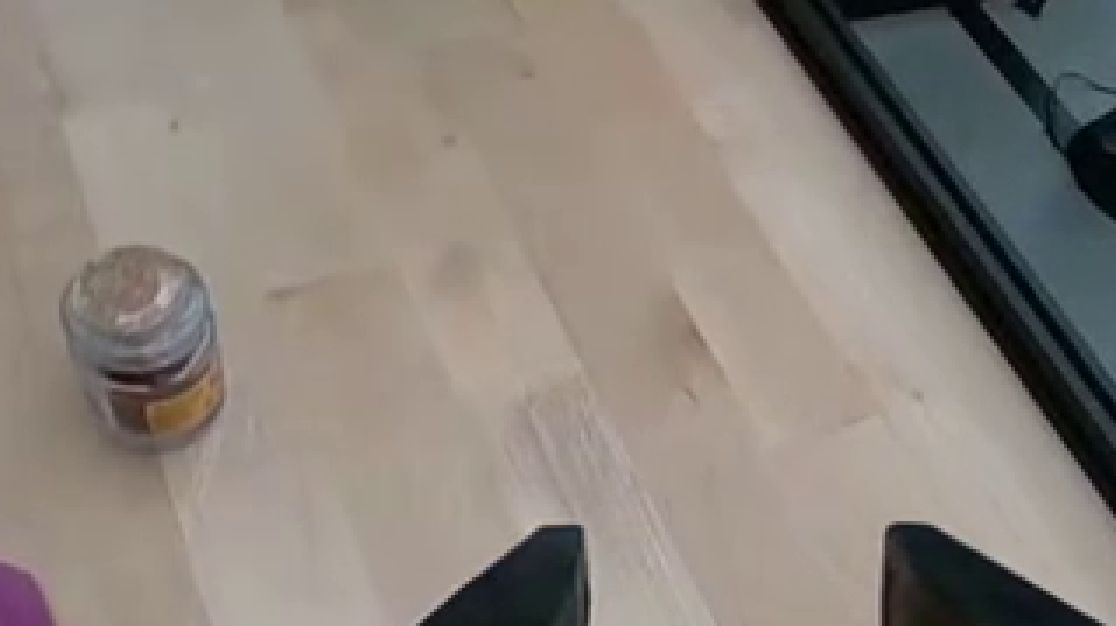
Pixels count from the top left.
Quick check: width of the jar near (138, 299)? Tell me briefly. The jar near (138, 299) measures 3.9 cm across.
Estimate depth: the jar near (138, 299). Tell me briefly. Relative to the camera, the jar near (138, 299) sits at a depth of 30.8 cm.
